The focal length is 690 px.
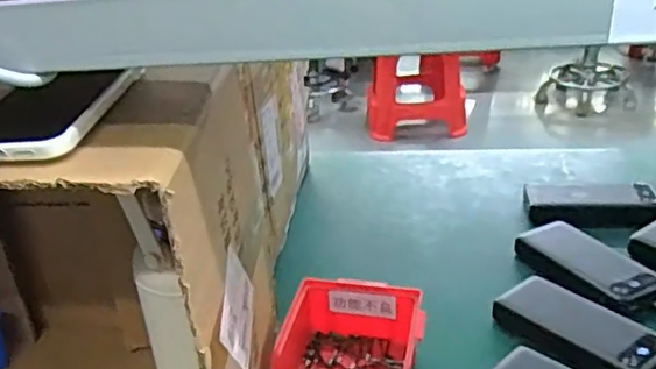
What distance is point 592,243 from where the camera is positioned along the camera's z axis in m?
0.834

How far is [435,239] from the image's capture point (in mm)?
904

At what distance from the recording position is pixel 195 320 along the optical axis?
0.409 m

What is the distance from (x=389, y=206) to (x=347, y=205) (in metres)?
0.058

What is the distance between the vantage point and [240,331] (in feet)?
1.773

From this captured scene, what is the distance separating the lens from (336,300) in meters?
0.718

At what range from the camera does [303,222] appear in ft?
3.134

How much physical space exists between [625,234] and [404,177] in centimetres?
31.7

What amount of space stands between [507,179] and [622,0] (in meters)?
0.738

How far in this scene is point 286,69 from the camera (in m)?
0.865

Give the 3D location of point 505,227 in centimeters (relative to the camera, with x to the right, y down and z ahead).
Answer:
(22.4, 5.7, 92.5)

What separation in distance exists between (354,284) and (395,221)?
0.247m

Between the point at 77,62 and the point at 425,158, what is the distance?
0.824 meters

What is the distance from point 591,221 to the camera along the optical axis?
2.974ft

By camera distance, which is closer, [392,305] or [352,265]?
[392,305]

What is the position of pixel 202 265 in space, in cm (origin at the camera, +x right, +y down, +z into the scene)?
(-8.2, 5.3, 43.4)

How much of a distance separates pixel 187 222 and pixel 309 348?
1.146 ft

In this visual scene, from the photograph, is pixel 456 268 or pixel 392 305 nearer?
pixel 392 305

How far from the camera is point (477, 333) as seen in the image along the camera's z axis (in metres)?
0.747

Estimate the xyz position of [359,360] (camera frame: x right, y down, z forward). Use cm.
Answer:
(2.9, 17.8, 69.6)
